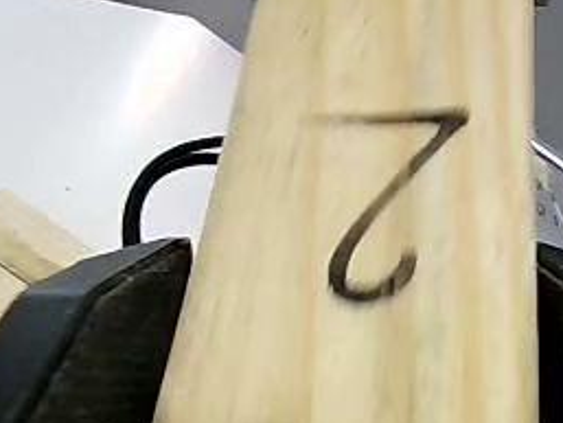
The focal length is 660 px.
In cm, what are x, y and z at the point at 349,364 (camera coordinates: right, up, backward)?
(0.7, -1.6, -6.9)

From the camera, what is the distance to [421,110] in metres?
0.080

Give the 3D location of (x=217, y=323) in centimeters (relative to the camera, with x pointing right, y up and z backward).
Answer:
(-0.7, -1.2, -7.6)

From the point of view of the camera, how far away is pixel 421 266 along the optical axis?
2.82 inches

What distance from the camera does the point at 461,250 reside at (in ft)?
0.234

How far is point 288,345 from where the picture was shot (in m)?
0.072

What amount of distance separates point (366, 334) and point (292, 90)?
38 mm

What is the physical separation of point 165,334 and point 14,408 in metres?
0.026

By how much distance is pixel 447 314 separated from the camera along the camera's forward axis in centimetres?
6.9

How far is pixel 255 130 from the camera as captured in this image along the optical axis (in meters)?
0.092

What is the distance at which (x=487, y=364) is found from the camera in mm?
66

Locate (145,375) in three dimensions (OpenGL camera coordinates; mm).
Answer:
(-16, -20, -82)

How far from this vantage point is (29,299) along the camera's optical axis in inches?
2.95

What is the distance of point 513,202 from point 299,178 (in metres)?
0.027

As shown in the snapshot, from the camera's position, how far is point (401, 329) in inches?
2.73
